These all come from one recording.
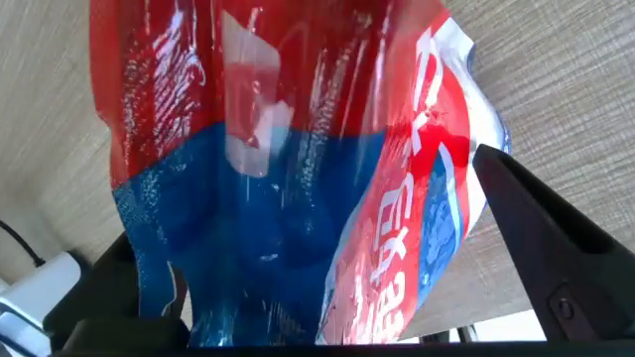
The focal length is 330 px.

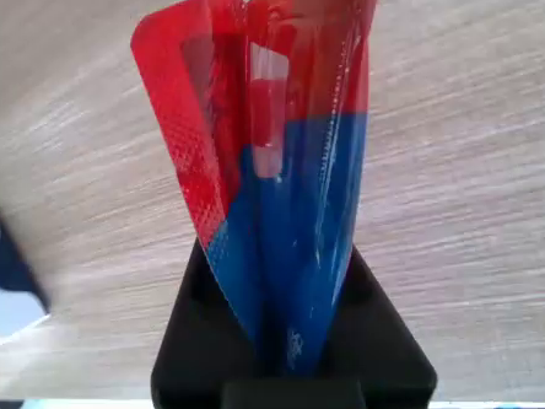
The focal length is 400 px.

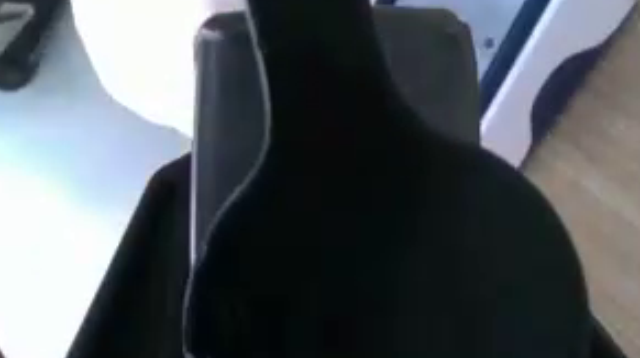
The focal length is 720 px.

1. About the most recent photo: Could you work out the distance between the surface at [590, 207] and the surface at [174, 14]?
Around 11.5 inches.
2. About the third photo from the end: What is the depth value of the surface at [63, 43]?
Depth: 8.6 inches.
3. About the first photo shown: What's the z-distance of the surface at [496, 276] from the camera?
It's about 7.7 inches away.
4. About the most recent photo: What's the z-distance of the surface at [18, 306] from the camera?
The depth is 71.6 inches.
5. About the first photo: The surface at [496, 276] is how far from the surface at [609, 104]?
Somewhere around 4.3 inches.
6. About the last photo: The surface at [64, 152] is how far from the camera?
Around 70.4 inches.
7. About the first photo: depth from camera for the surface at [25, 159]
I'd say 11.2 inches.
